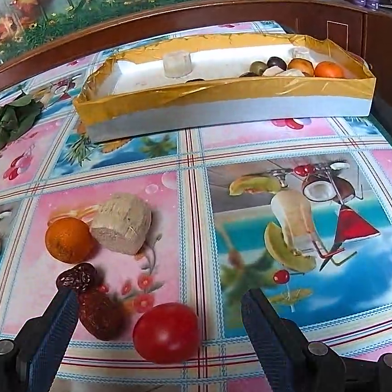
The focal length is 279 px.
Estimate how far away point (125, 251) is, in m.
0.172
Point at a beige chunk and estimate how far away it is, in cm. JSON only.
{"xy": [122, 224], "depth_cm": 15.8}
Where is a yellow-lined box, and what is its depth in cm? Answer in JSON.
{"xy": [222, 95], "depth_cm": 21.1}
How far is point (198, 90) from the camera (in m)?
0.208
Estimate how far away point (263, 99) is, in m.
0.211
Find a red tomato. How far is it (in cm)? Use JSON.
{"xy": [167, 333], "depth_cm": 11.4}
